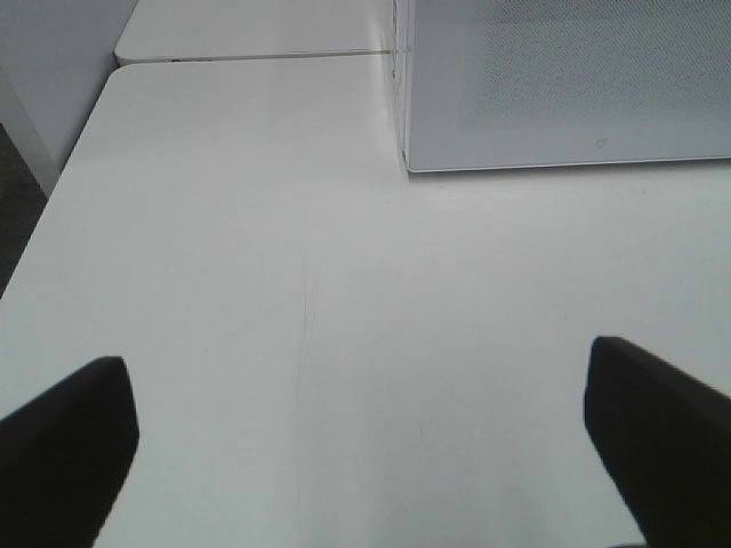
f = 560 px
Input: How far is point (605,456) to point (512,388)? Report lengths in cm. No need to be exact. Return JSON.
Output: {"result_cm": 29}
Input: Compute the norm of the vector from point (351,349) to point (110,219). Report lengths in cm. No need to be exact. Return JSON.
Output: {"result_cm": 27}
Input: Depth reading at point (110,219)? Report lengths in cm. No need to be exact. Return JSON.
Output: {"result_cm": 53}
